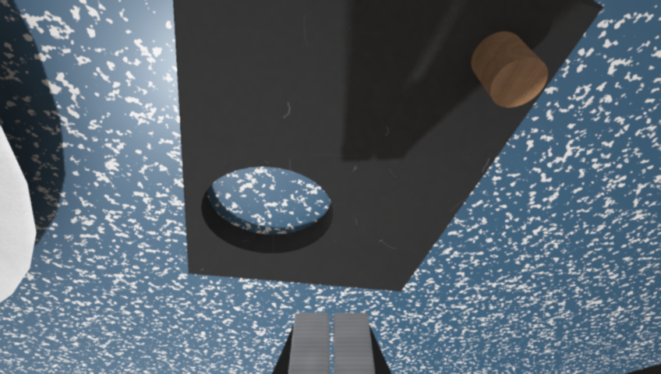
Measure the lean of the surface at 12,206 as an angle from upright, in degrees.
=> 77°
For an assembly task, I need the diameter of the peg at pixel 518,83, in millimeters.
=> 12 mm
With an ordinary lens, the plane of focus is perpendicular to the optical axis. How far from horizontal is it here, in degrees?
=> 45°
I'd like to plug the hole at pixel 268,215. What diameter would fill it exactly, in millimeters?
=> 44 mm
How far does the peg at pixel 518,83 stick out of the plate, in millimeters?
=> 13 mm
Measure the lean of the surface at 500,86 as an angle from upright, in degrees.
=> 90°
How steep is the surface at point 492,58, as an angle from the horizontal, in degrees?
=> 90°
